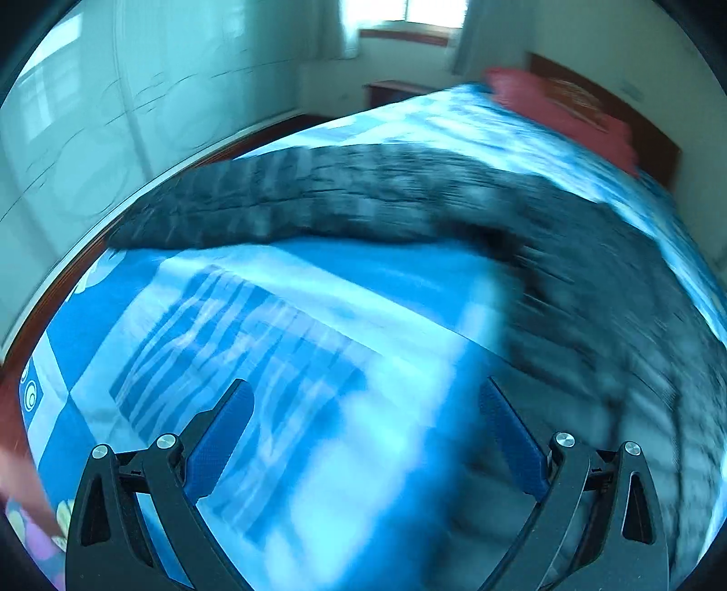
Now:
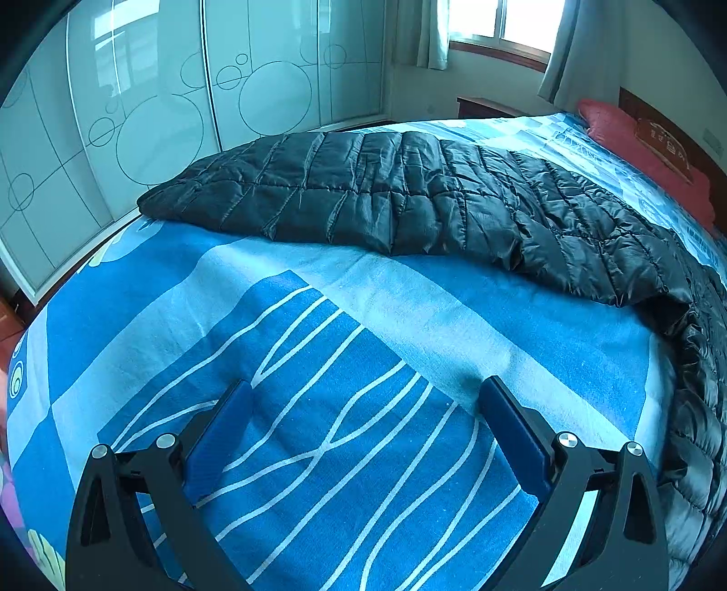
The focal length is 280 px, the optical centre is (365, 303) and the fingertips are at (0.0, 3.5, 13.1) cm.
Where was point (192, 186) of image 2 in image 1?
[142, 221]
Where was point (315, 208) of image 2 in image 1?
[222, 223]
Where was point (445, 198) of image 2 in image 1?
[302, 199]
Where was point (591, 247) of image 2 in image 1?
[417, 205]
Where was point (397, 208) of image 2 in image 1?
[275, 211]
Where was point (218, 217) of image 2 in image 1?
[163, 240]
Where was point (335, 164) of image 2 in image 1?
[234, 188]
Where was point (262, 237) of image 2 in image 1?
[194, 248]
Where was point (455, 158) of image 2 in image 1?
[321, 163]
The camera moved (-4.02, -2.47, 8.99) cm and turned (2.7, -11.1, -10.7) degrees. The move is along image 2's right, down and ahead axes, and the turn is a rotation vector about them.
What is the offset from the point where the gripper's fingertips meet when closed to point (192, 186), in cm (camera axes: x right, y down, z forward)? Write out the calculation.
Same point in image 1: (142, 221)
Lens distortion: too large to triangulate
Estimated depth ≈ 17.1 cm
Right of the camera ≈ -13.3 cm
Down from the camera ≈ -9.0 cm
From the fingertips = (right, down, depth) − fingertips = (-13.3, -9.0, 17.1) − (0.0, 3.5, 13.1) = (-13.3, -12.5, 4.0) cm
Between the fingers? no
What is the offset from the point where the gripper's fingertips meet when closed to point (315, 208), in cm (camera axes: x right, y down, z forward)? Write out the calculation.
Same point in image 1: (222, 223)
Lens distortion: too large to triangulate
Estimated depth ≈ 15.6 cm
Right of the camera ≈ -3.0 cm
Down from the camera ≈ -5.6 cm
From the fingertips = (right, down, depth) − fingertips = (-3.0, -5.6, 15.6) − (0.0, 3.5, 13.1) = (-3.0, -9.1, 2.5) cm
Between the fingers? no
